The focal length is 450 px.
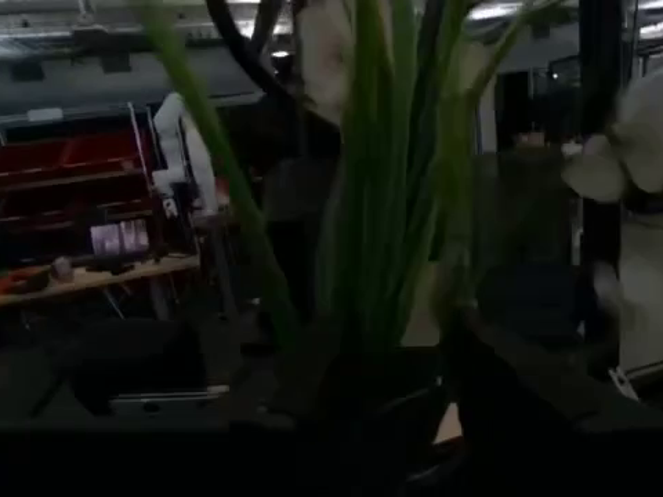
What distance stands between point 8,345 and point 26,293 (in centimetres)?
192.8

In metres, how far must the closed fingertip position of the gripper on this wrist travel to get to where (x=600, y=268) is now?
0.54

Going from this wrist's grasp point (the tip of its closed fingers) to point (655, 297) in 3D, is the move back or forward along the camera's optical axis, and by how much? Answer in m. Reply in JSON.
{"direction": "forward", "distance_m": 2.780}

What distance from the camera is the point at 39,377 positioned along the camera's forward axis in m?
3.13

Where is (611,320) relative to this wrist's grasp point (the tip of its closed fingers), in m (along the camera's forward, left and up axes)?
(0.445, -0.347, -0.075)

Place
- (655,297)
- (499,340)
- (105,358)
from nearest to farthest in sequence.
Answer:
(499,340), (105,358), (655,297)

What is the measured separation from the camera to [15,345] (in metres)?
3.77

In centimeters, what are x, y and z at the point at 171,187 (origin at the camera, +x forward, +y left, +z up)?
(242.3, 83.6, 32.4)

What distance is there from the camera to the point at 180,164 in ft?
7.86

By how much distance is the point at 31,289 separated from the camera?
235.0 centimetres

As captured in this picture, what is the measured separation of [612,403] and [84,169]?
4027mm

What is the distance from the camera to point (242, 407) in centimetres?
6.1

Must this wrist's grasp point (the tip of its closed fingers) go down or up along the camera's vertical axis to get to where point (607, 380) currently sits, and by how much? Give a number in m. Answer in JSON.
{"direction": "down", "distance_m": 0.157}

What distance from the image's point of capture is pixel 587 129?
1.662ft

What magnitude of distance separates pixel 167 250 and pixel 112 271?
0.35 m

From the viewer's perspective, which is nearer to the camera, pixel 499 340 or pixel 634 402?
pixel 634 402

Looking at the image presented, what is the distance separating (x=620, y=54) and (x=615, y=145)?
0.328ft

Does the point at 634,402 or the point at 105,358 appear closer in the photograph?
the point at 634,402

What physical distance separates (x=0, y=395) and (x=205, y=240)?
170.4cm

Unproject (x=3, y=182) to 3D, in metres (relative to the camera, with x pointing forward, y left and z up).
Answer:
(3.449, 2.405, 0.482)

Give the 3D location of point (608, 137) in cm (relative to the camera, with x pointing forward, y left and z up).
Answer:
(49.5, -32.2, 13.0)

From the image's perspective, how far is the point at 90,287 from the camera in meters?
2.38

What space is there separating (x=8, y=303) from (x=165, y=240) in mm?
843

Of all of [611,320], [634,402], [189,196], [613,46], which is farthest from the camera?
[189,196]

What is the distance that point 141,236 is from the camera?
2875 millimetres

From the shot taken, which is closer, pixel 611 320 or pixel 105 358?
pixel 105 358

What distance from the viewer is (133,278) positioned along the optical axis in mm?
2450
